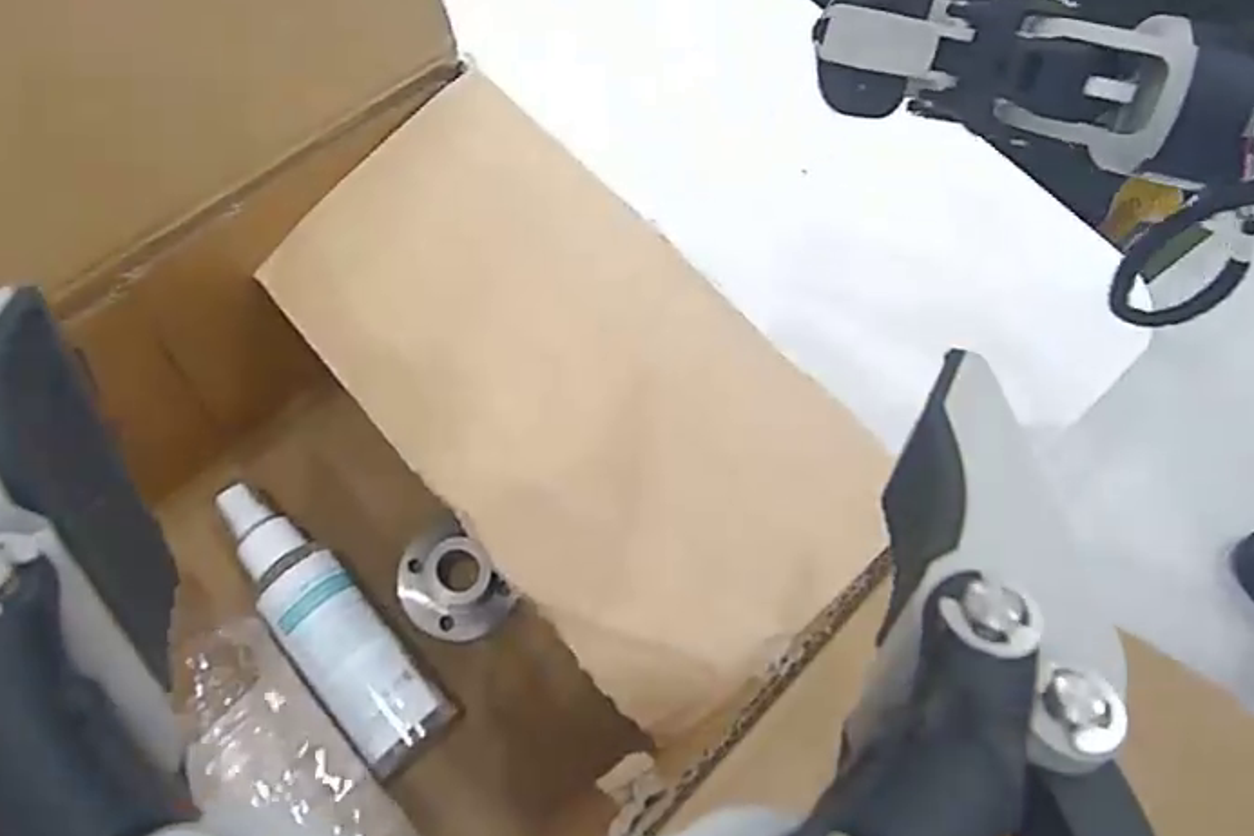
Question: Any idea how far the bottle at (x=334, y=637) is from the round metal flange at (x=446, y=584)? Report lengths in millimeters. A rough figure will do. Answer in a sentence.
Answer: The estimated distance from the round metal flange at (x=446, y=584) to the bottle at (x=334, y=637) is 58 mm.

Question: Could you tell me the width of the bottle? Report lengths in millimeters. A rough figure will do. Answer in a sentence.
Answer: Side to side, the width of the bottle is about 39 mm.

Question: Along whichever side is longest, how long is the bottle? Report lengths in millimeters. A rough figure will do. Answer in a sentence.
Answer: In the real world, the longest dimension of the bottle is about 144 mm.

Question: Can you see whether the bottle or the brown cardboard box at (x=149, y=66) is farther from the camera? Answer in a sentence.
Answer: When the bottle and the brown cardboard box at (x=149, y=66) are compared by camera distance, the farther is the bottle.

